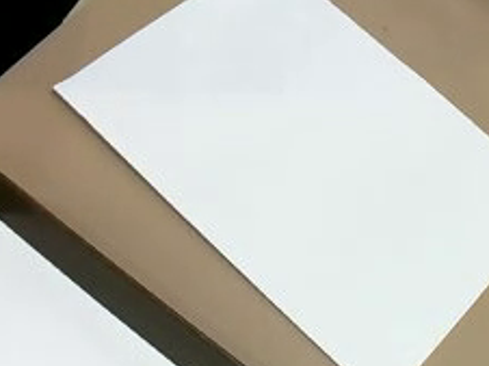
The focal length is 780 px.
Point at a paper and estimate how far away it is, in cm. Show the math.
Pixel: (371, 211)
Edges: (163, 17), (471, 303)
Size in the image = √((471 − 163)² + (303 − 17)²) = 420 px
True size ≈ 28.9 cm
Distance from the camera = focal length × true size ÷ size in the image = 780 × 28.9 ÷ 420 = 53.7 cm
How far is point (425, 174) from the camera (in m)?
0.528
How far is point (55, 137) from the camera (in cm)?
47.8
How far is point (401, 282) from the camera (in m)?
0.491
